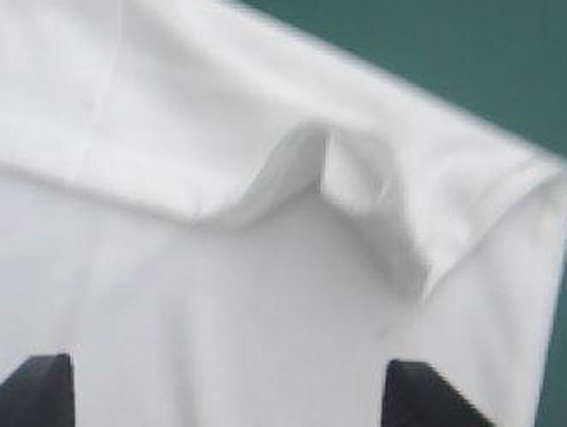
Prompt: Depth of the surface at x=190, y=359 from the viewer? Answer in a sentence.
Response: From the lens, the surface at x=190, y=359 is about 12 in away.

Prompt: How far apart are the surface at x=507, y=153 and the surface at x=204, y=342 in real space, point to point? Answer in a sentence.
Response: Measured point to point, the surface at x=507, y=153 and the surface at x=204, y=342 are 5 in apart.

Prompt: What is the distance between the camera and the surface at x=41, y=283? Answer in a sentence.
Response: The surface at x=41, y=283 has a depth from the camera of 12 in.

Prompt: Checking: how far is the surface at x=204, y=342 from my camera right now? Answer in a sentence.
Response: From the lens, the surface at x=204, y=342 is about 12 in away.

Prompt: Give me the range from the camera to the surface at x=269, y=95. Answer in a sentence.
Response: The camera is separated from the surface at x=269, y=95 by 12 in.

